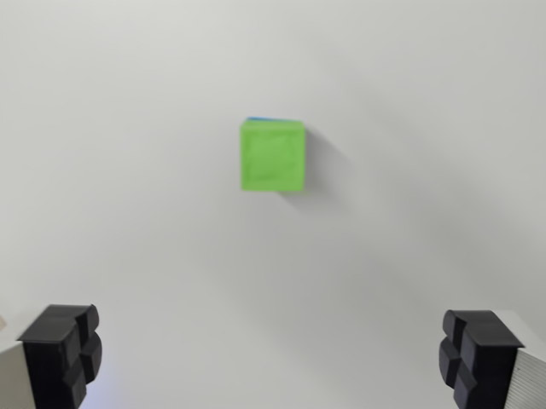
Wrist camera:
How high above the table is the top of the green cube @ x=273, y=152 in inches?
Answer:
approximately 3.9 inches
